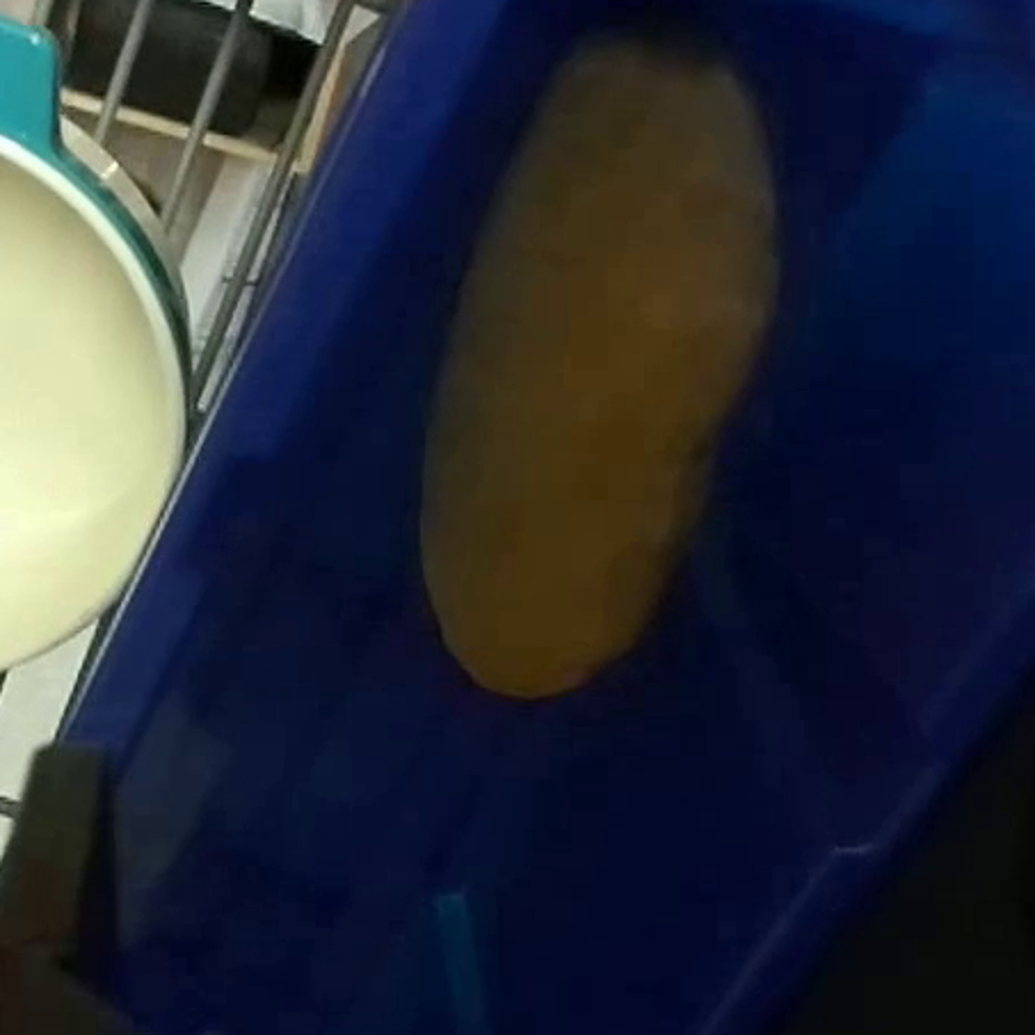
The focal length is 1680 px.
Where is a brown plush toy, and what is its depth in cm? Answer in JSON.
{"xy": [602, 375], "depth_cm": 32.7}
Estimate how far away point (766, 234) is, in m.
0.32
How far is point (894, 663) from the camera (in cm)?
31.4
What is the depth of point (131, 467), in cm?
39.1
